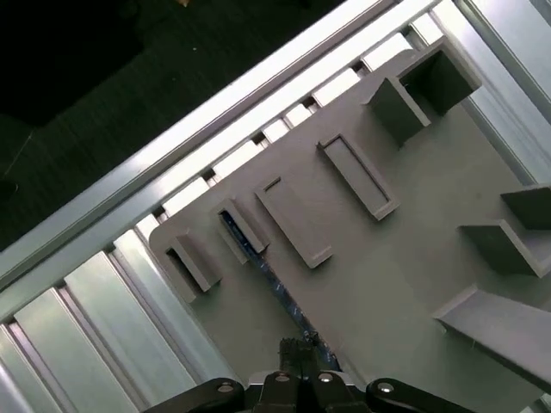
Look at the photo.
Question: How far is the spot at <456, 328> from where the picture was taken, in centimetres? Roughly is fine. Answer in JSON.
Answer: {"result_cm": 18}

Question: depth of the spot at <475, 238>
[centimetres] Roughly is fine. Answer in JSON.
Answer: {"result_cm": 20}

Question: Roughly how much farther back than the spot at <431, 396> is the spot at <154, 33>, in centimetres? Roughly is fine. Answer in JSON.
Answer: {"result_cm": 95}

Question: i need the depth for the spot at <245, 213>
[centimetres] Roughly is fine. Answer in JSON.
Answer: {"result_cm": 21}

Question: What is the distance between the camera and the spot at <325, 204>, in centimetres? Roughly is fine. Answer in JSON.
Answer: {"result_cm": 21}

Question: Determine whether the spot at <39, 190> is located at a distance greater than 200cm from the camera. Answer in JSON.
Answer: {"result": false}

